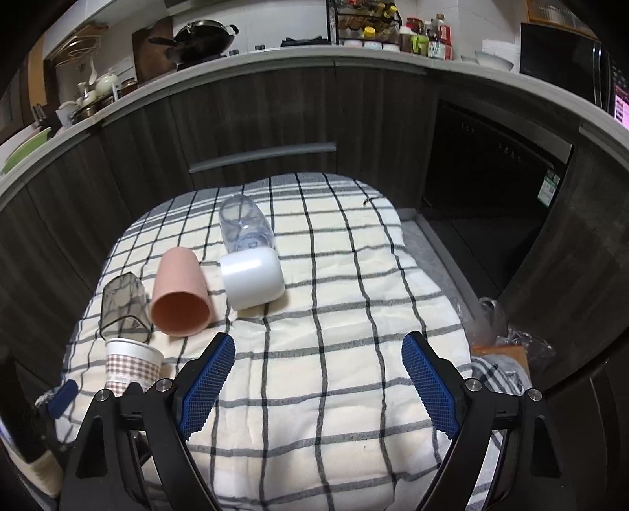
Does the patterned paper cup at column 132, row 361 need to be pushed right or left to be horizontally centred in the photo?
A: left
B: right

B

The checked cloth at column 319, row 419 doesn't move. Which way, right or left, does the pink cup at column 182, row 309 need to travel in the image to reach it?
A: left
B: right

B

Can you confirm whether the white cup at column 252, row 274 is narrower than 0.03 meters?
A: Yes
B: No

B

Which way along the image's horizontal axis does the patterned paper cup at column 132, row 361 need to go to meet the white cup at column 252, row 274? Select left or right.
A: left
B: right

B

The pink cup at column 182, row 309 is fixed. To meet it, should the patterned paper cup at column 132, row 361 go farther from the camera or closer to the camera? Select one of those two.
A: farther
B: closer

A

